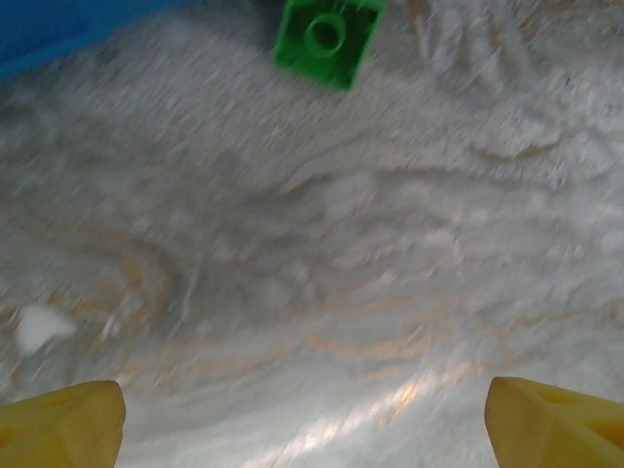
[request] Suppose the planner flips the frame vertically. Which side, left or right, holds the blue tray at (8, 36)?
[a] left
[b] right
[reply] [a]
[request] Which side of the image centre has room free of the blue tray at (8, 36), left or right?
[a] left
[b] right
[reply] [b]
